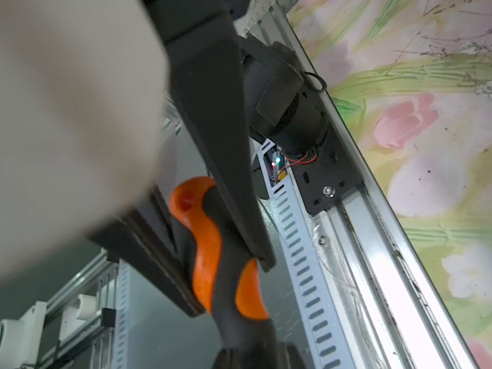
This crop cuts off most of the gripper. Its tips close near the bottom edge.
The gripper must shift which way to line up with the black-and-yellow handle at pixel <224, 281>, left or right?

Easy: left.

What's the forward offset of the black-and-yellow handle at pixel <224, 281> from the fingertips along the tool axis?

1.7 cm along the approach axis.

